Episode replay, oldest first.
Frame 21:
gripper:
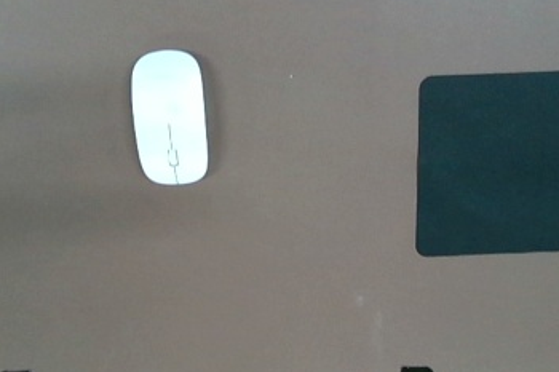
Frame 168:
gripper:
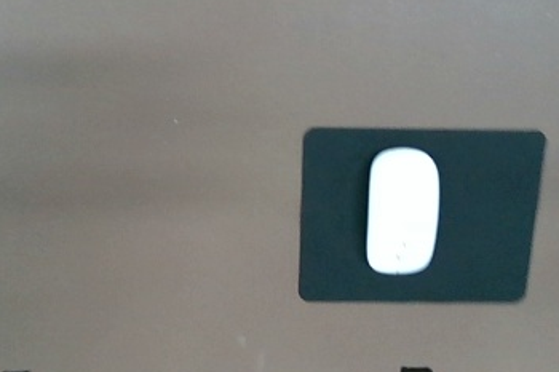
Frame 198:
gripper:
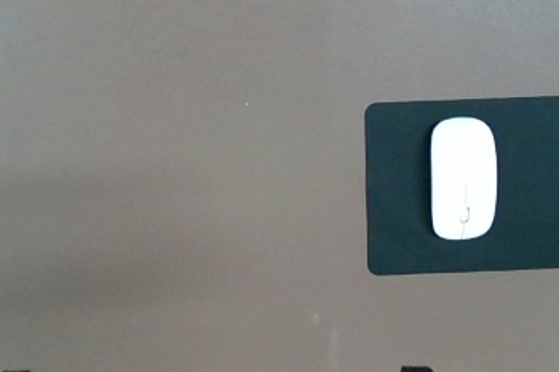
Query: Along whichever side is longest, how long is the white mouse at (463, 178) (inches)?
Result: 4.4 inches
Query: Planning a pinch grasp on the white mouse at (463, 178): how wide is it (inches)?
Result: 2.4 inches
